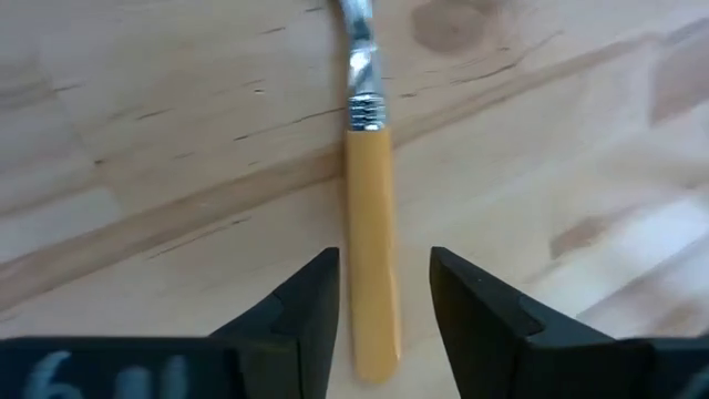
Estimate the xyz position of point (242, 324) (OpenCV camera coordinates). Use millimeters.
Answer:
(-20, 21, 62)

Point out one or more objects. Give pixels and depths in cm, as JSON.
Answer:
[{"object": "spoon", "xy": [371, 244], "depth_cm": 11.9}]

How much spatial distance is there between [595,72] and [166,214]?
0.17 meters

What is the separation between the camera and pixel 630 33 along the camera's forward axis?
0.484ft

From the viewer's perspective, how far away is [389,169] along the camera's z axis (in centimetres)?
11.7

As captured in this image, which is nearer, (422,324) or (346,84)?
(346,84)

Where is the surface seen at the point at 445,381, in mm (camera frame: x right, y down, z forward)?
(42, 85, 169)

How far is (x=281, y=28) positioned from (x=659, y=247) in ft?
0.79

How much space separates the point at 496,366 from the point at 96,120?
0.10 m

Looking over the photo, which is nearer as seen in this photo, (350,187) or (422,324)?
(350,187)

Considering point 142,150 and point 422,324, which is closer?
point 142,150

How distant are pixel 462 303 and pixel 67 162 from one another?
0.10m

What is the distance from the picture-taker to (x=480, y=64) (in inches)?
4.88

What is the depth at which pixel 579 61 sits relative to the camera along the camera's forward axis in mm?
141

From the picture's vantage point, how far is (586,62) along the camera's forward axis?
0.469 feet

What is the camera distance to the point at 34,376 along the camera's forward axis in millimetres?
36

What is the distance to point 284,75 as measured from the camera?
10.0 centimetres

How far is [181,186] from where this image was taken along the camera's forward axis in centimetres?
9.8
